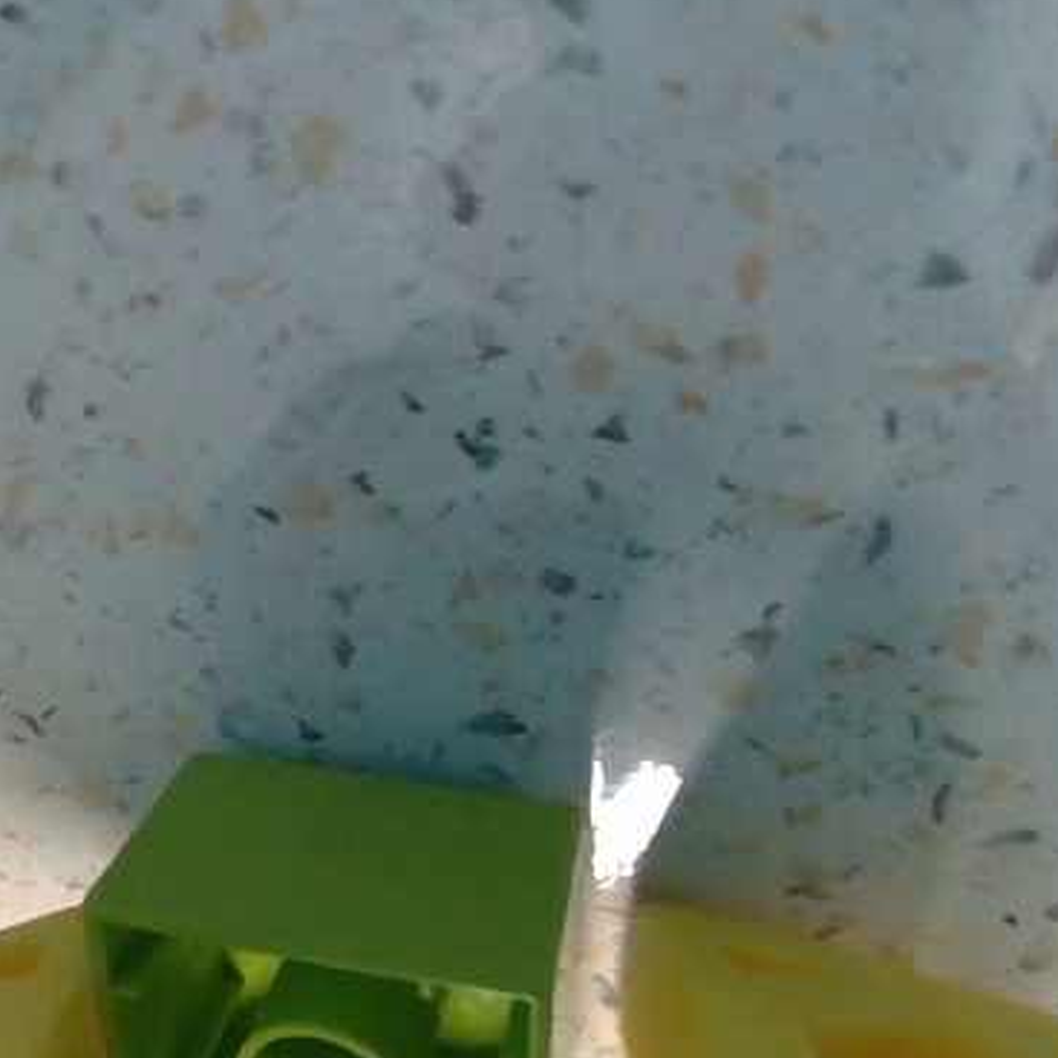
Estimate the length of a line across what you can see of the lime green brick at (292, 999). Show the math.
Physical size ~ 3.1 cm
Edge pixels: (100, 979), (550, 1026)
Size in the image = sqrt((550 - 100)**2 + (1026 - 979)**2) = 452 px
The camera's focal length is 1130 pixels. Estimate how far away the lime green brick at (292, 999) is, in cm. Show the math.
Distance = focal length * physical size / size in the image = 1130 * 3.1 / 452 = 7.8 cm
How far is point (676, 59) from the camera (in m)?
0.066
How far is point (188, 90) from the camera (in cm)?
7.5
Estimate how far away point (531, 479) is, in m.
0.079
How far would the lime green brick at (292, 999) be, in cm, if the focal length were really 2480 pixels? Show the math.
Distance = focal length * physical size / size in the image = 2480 * 3.1 / 452 = 17.0 cm
